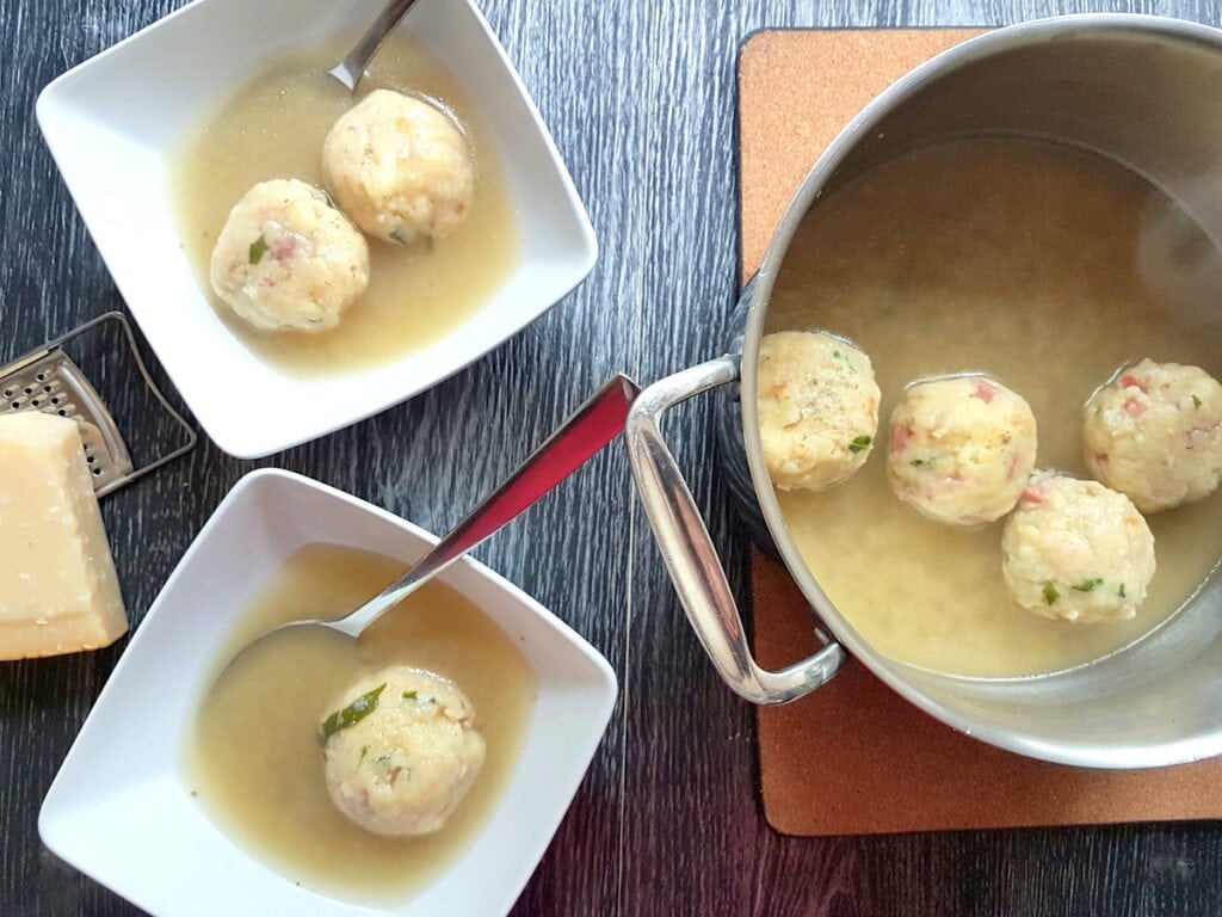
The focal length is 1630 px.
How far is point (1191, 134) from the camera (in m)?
0.633
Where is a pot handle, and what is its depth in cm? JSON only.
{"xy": [701, 549], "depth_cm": 52.3}
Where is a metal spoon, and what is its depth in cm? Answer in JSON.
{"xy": [498, 504], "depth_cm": 61.3}
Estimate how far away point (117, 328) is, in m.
0.665
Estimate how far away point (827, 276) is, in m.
0.655
